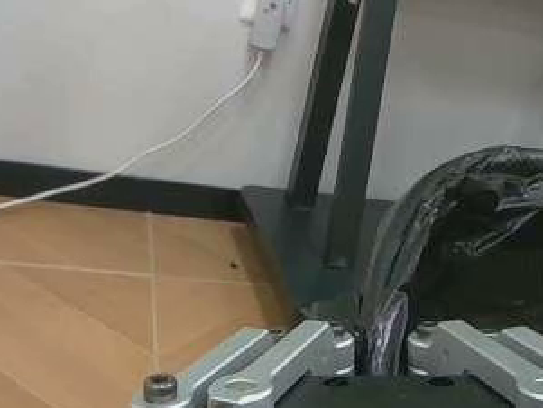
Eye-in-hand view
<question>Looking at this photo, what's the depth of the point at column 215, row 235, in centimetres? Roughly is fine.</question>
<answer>Somewhere near 120 centimetres.</answer>
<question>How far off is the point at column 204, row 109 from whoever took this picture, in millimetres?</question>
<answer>Somewhere near 1194 millimetres.</answer>
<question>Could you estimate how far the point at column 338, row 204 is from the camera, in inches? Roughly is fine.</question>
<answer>Maybe 37 inches.</answer>
